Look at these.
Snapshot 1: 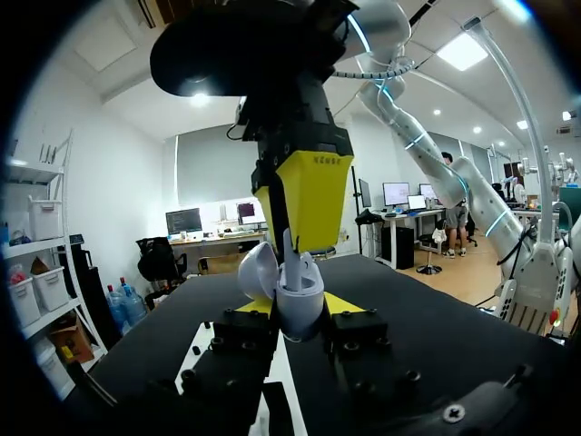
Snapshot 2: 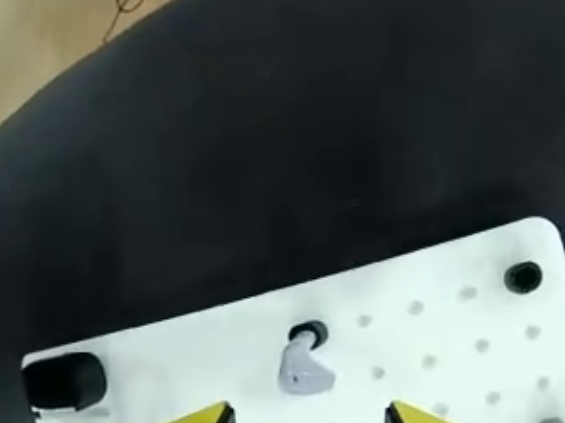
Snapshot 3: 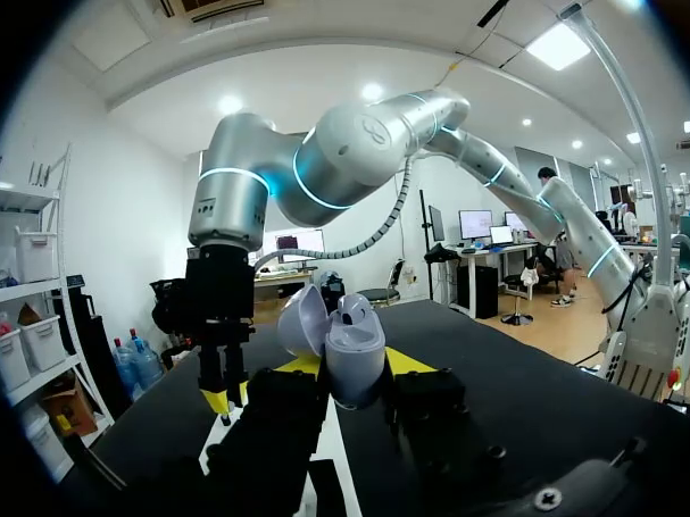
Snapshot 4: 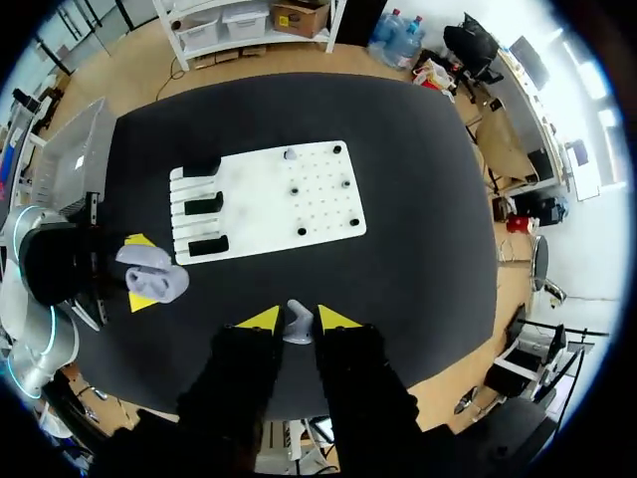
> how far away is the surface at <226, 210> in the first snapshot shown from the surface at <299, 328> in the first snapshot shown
Approx. 2.9 meters.
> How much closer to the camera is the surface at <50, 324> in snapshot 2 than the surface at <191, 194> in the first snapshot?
2.4 meters.
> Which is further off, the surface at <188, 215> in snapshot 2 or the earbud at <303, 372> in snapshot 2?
The surface at <188, 215> in snapshot 2.
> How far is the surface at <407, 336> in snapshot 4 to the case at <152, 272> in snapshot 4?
Approx. 0.4 meters.
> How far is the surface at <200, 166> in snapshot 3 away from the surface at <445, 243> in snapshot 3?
Approx. 3.4 meters.
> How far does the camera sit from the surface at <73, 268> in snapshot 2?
Approx. 0.2 meters.
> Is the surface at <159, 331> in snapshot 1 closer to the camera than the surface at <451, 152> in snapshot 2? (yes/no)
No.
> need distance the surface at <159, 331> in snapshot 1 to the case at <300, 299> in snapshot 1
Approx. 0.4 meters.
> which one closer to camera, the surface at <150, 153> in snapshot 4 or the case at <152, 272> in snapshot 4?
The case at <152, 272> in snapshot 4.
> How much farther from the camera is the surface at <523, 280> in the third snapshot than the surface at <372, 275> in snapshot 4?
1.4 meters.
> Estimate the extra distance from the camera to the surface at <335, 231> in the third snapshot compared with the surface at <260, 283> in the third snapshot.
Approx. 0.7 meters.
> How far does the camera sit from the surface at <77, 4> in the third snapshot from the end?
Approx. 1.6 meters.
